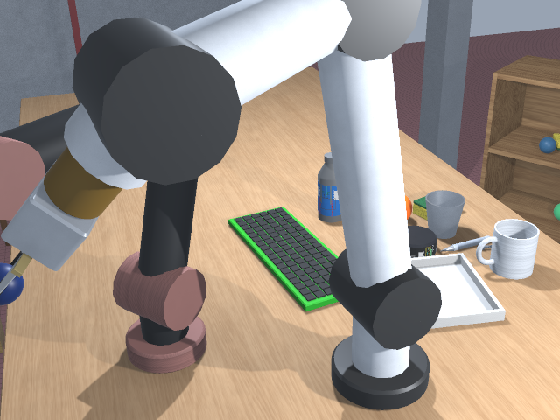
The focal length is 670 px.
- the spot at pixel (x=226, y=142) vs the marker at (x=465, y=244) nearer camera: the spot at pixel (x=226, y=142)
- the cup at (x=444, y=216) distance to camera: 132.7 cm
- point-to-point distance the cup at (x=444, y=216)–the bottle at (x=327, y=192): 24.3 cm
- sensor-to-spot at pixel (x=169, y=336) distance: 102.0 cm
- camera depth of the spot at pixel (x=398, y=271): 86.6 cm
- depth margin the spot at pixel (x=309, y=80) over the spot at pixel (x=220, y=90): 186.8 cm
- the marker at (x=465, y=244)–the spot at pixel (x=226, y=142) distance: 88.5 cm
